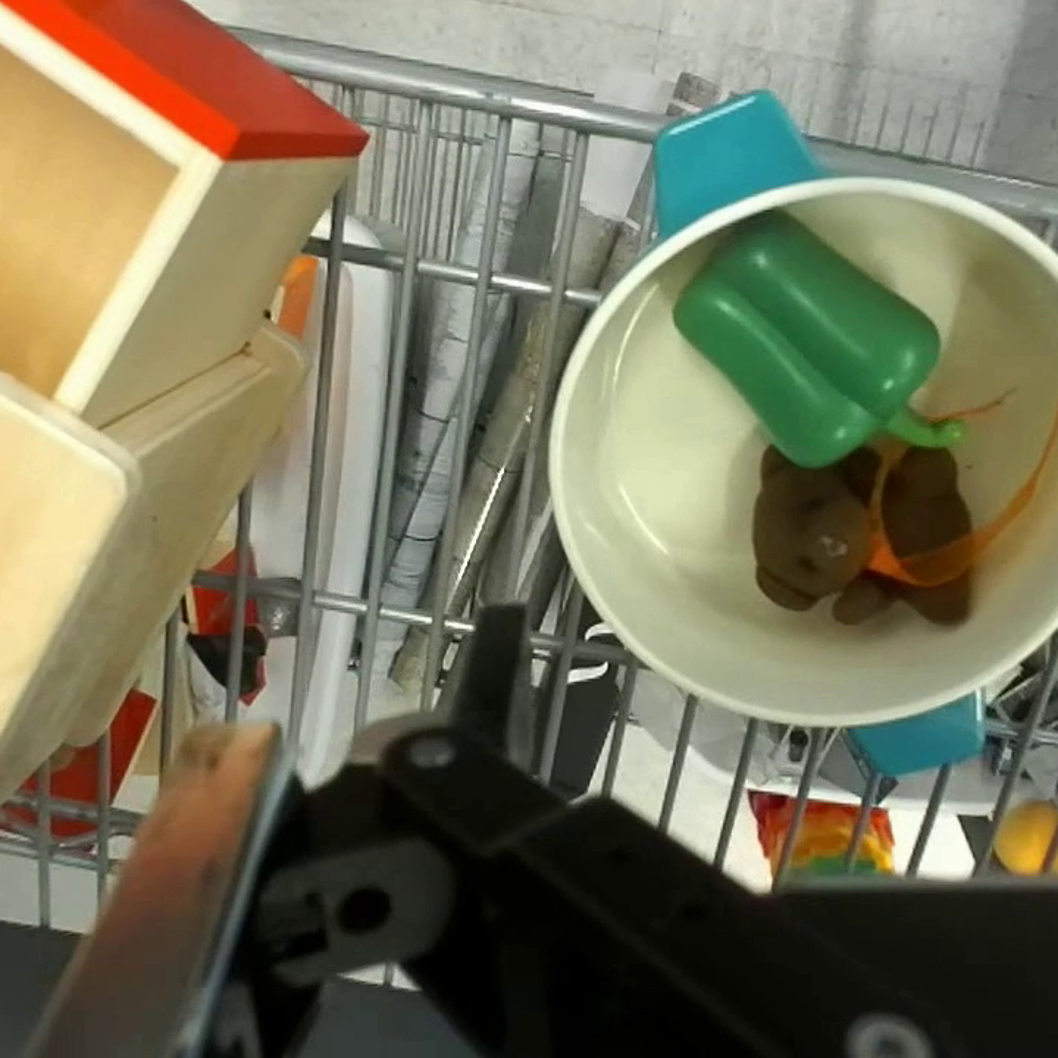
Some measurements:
Query: In terms of width, is the green pepper smaller than 2.2 centimetres? (yes/no)
Result: no
Query: left or right: which way should the green pepper move to be centred horizontally in the shot?
Result: left
